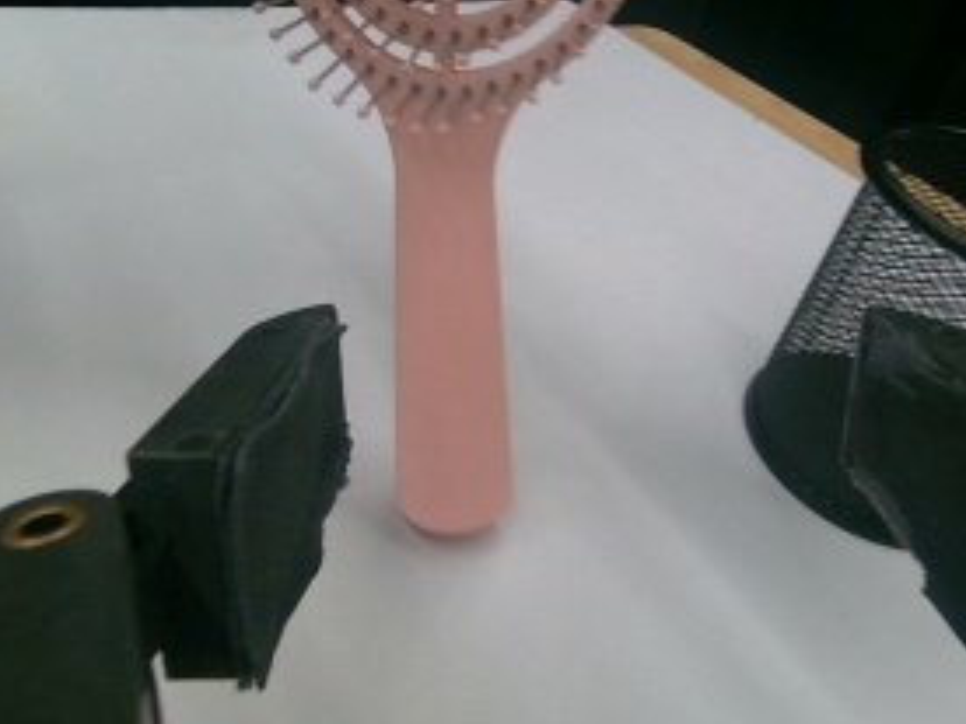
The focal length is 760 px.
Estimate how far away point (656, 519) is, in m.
0.215
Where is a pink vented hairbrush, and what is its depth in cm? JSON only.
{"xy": [425, 19], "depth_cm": 14.6}
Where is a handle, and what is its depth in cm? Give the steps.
Location: (453, 351)
Endpoints: (448, 135), (452, 533)
Span in the image = sqrt((452 - 448)^2 + (533 - 135)^2) = 398 px
Real span ≈ 9.2 cm
Distance = focal length * real span / span in the image = 760 * 9.2 / 398 = 17.6 cm
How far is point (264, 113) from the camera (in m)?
0.355
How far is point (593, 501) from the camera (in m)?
0.215
